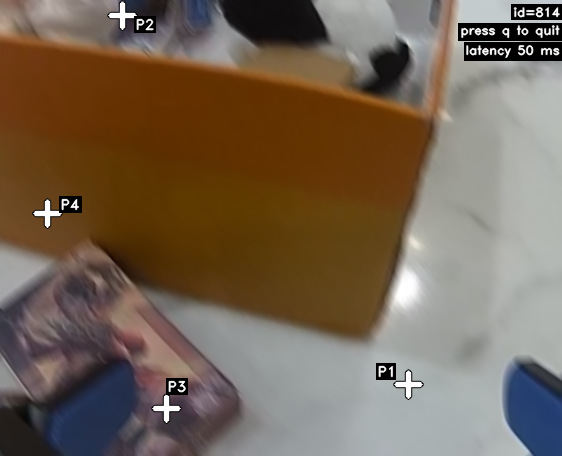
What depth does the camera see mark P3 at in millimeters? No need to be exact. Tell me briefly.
193 mm from the camera.
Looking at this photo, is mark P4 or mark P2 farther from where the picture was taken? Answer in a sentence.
Mark P2 is further away.
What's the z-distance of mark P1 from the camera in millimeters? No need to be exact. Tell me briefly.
Around 225 mm.
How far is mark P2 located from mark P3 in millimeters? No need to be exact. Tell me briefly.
Roughly 189 mm in a straight line.
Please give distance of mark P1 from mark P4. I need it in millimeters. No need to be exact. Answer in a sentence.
My estimate is 153 mm.
